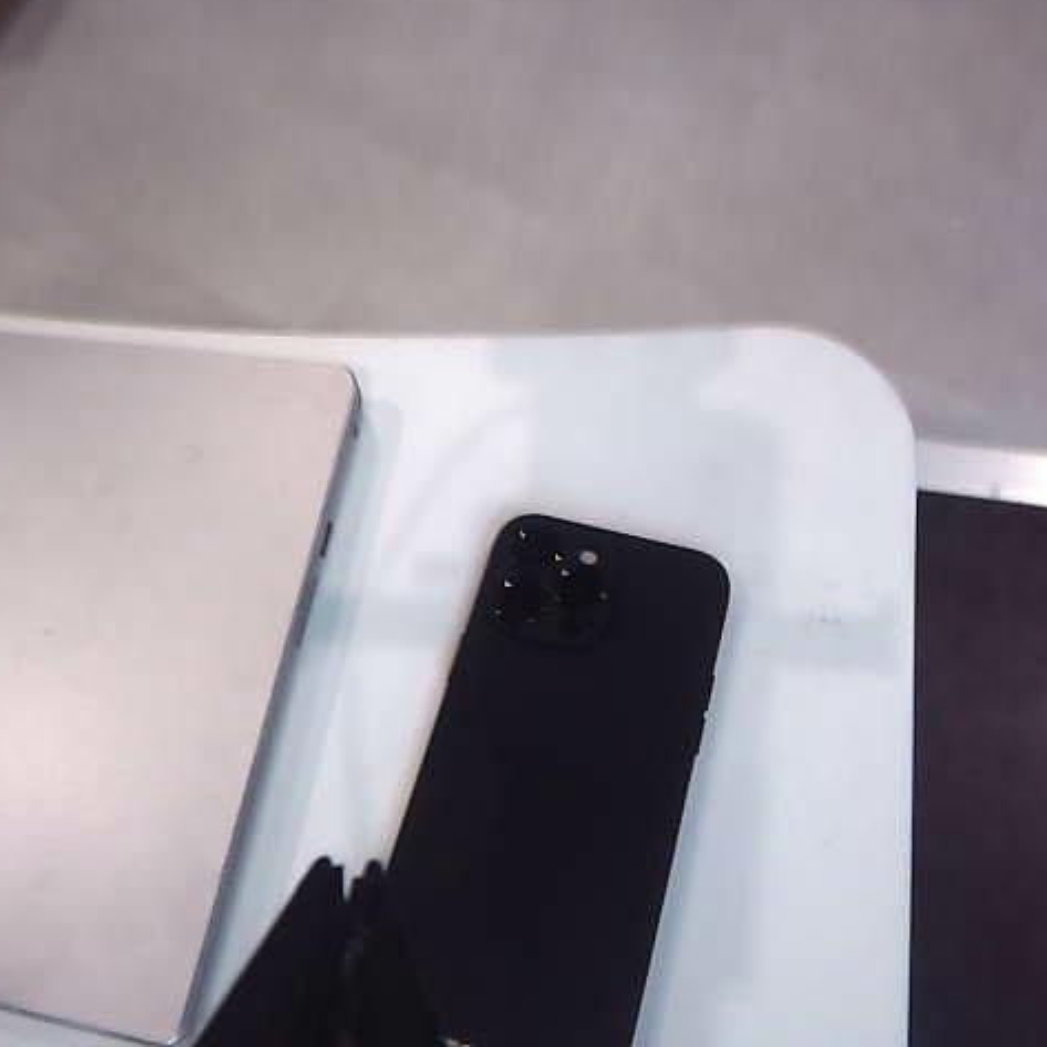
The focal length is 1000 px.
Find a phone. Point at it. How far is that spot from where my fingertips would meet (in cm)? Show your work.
Where the fingertips would meet: pixel (352, 904), depth ≈ 9.6 cm
Phone: pixel (530, 864), depth ≈ 29.5 cm
Forward = object depth - fingertip depth = 29.5 - 9.6 = 19.9 cm
Right of the fingertips ≈ 3.3 cm
Down from the fingertips ≈ 6.6 cm
Distance = sqrt(forward^2 + right^2 + down^2) = sqrt(19.9^2 + 3.3^2 + 6.6^2) = 21.2 cm
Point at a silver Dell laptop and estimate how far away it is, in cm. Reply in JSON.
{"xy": [23, 558], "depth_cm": 35.4}
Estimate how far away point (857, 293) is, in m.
1.17
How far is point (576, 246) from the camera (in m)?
1.26
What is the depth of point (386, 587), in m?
0.35
